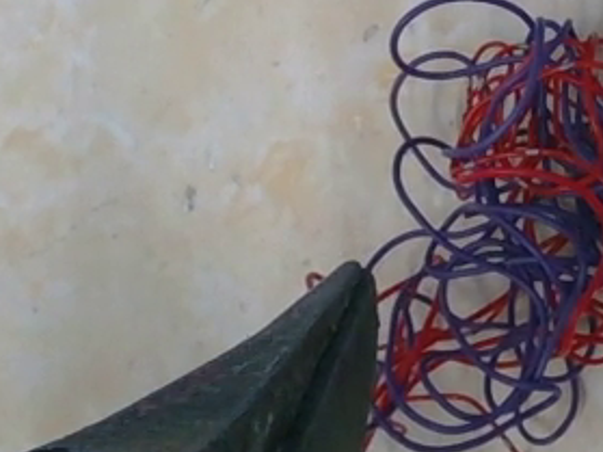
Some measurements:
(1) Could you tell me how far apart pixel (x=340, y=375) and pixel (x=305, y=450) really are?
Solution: ~0.02 meters.
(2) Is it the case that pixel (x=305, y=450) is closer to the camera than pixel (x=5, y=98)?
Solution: Yes.
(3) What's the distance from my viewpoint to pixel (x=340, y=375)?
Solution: ~0.12 meters.
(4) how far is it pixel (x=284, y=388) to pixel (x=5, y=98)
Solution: ~0.29 meters.
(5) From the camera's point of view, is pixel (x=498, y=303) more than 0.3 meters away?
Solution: No.
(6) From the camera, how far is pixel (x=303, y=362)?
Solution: ~0.11 meters.
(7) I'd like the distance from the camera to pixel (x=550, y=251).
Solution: ~0.22 meters.
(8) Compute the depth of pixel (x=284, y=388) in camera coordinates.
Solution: ~0.10 meters.
